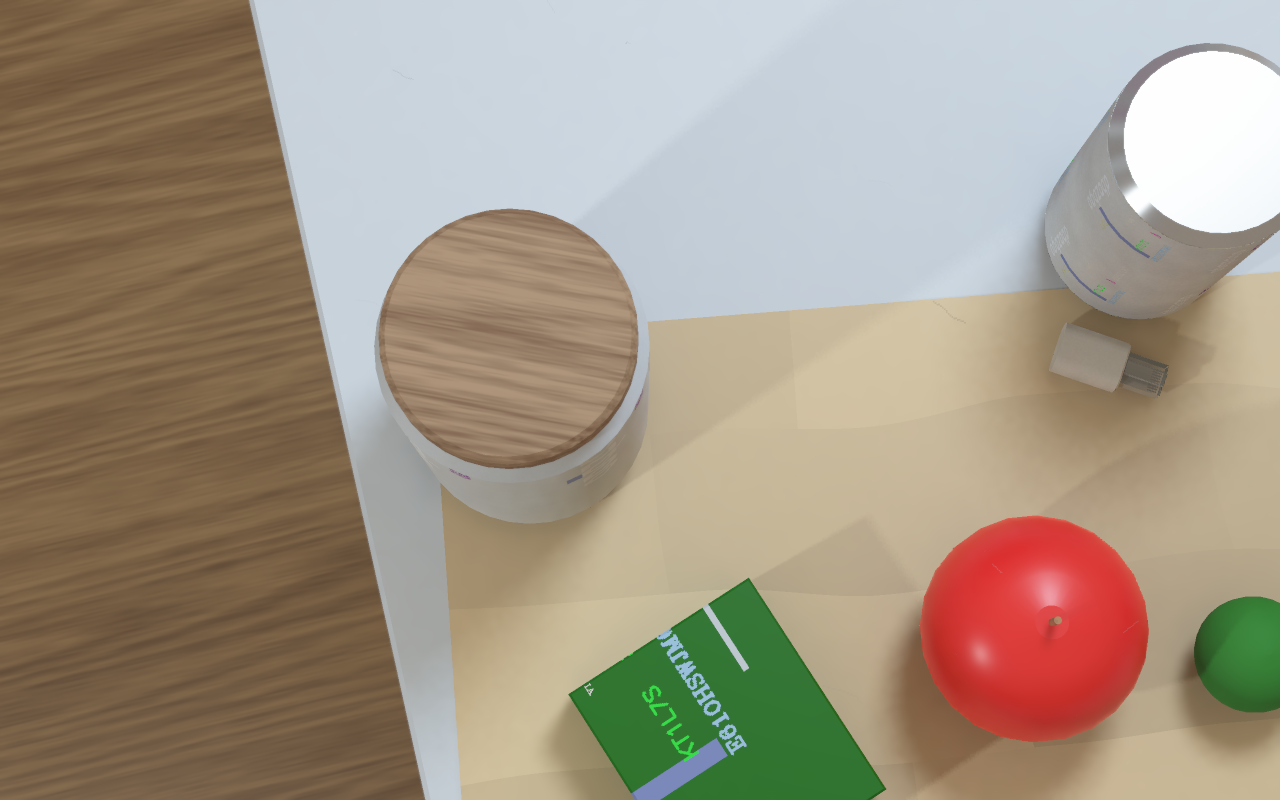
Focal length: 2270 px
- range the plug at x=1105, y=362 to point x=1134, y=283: 4.7 cm.
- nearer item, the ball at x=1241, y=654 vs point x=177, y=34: The ball at x=1241, y=654.
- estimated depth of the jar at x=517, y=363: 67.0 cm.
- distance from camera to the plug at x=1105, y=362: 80.4 cm.
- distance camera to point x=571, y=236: 67.6 cm.
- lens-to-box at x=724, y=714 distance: 76.8 cm.
